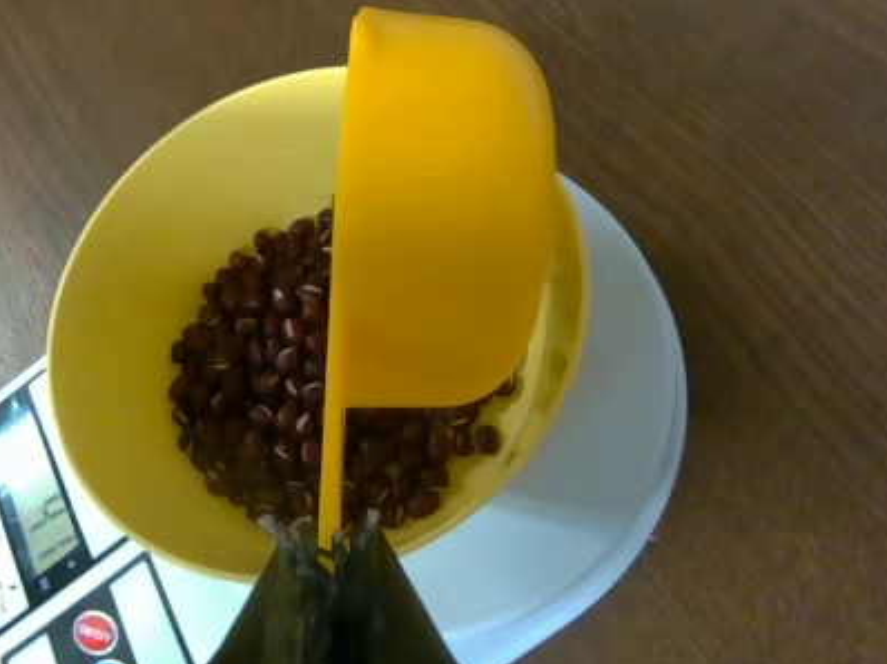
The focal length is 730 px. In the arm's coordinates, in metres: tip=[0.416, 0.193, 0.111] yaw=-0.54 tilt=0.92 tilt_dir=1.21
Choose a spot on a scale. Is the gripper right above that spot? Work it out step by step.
Scale: at (105, 622)
Where the gripper would land: (442, 608)
Error right in the picture ≈ -0.091 m
Error up in the picture ≈ -0.003 m
Picture right, in the arm's axes = (cos(yaw), sin(yaw)) = (cos(-0.54), sin(-0.54)) = (0.858, -0.514)
Picture up, in the arm's axes = (-sin(yaw), cos(yaw)) = (0.514, 0.858)
Move = error right · picture right + error up · picture up = -0.091 · (0.858, -0.514) + (-0.003) · (0.514, 0.858) = (-0.080, 0.044) m
Target = tip + move = (0.416, 0.193) + (-0.080, 0.044) = (0.336, 0.237) m
Length of the move = √((-0.080)² + 0.044²) = 0.091 m
Lined up (within 0.02 m)? 0.091 ≥ 0.02, so no
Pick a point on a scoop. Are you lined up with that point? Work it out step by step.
Scoop: at (446, 177)
Where the gripper would land: (442, 608)
Error right in the picture ≈ 0.018 m
Error up in the picture ≈ 0.054 m
Picture right, in the arm's axes = (cos(yaw), sin(yaw)) = (cos(-0.54), sin(-0.54)) = (0.858, -0.514)
Picture up, in the arm's axes = (-sin(yaw), cos(yaw)) = (0.514, 0.858)
Move = error right · picture right + error up · picture up = 0.018 · (0.858, -0.514) + 0.054 · (0.514, 0.858) = (0.043, 0.037) m
Target = tip + move = (0.416, 0.193) + (0.043, 0.037) = (0.459, 0.230) m
Length of the move = √(0.043² + 0.037²) = 0.057 m
Lined up (within 0.02 m)? 0.057 ≥ 0.02, so no
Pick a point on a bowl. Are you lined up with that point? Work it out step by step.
Bowl: at (232, 177)
Where the gripper would land: (442, 608)
Error right in the picture ≈ -0.043 m
Error up in the picture ≈ 0.105 m
Picture right, in the arm's axes = (cos(yaw), sin(yaw)) = (cos(-0.54), sin(-0.54)) = (0.858, -0.514)
Picture up, in the arm's axes = (-sin(yaw), cos(yaw)) = (0.514, 0.858)
Move = error right · picture right + error up · picture up = -0.043 · (0.858, -0.514) + 0.105 · (0.514, 0.858) = (0.017, 0.112) m
Target = tip + move = (0.416, 0.193) + (0.017, 0.112) = (0.433, 0.305) m
Length of the move = √(0.017² + 0.112²) = 0.113 m
Lined up (within 0.02 m)? 0.113 ≥ 0.02, so no
